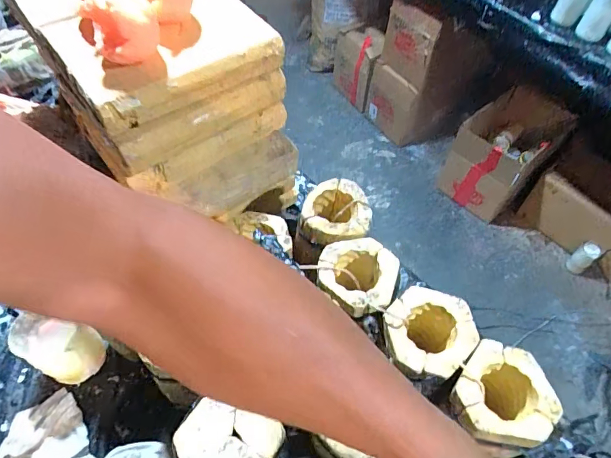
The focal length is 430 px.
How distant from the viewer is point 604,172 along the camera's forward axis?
1433 millimetres

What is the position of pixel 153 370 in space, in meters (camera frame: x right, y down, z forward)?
(-0.145, 0.134, 0.405)

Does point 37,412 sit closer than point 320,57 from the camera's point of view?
Yes

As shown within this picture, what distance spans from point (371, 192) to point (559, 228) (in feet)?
2.333

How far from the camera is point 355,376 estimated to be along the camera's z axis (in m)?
0.245

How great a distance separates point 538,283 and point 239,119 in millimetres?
1359

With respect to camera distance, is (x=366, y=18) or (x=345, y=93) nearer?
(x=345, y=93)

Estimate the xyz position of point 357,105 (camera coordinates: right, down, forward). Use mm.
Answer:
(238, -566, 1951)

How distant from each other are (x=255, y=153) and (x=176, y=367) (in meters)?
0.339

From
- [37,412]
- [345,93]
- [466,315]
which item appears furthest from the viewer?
[345,93]

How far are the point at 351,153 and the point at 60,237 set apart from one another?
1677mm

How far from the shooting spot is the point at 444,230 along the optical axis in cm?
159.1

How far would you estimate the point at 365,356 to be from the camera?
25.5 cm

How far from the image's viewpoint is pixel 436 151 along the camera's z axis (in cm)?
178.2

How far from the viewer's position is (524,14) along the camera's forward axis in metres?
1.271

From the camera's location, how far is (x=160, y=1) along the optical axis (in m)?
0.428

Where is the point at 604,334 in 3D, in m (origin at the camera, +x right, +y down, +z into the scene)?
(0.922, 0.326, 1.311)

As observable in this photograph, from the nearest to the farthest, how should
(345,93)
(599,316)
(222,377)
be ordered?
(222,377) < (599,316) < (345,93)

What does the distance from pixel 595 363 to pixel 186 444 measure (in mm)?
1344

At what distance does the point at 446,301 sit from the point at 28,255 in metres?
0.386

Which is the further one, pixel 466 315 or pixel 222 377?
pixel 466 315

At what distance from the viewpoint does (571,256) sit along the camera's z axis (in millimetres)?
1536

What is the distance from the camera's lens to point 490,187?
1.551 metres
